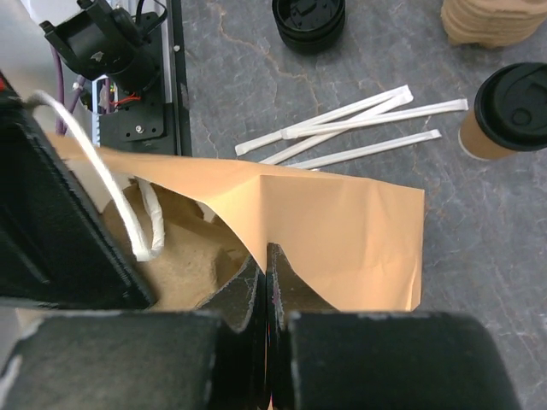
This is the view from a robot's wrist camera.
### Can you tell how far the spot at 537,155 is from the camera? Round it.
The depth is 0.40 meters.

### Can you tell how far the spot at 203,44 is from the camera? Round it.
The depth is 0.49 meters.

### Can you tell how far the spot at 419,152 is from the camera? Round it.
The depth is 0.42 meters.

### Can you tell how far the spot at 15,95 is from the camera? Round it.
The depth is 0.09 meters.

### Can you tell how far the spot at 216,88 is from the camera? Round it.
The depth is 0.48 meters.

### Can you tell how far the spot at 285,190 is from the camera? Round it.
The depth is 0.16 meters.

